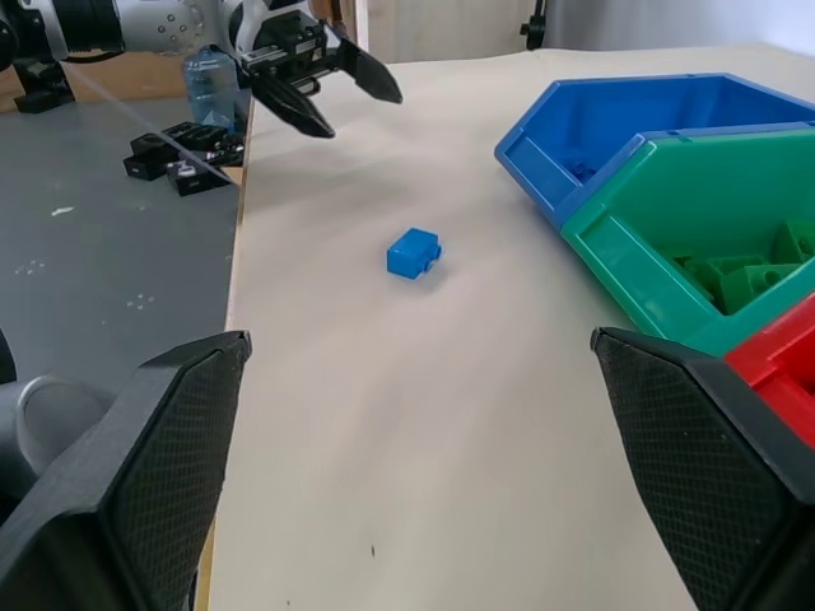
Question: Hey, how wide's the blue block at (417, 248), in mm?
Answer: 32 millimetres

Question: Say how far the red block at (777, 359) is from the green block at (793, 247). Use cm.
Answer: Around 14.2 centimetres.

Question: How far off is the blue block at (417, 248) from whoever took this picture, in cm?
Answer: It's 29.2 centimetres away.

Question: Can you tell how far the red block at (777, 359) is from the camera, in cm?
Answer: Its depth is about 17.3 centimetres.

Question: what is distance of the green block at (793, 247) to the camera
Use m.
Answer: Close to 0.274 metres.

